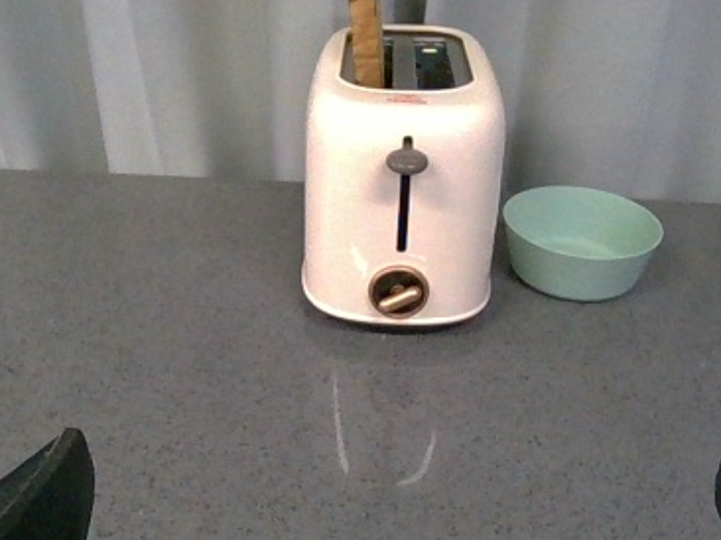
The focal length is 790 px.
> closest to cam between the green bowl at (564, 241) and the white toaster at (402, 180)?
That's the white toaster.
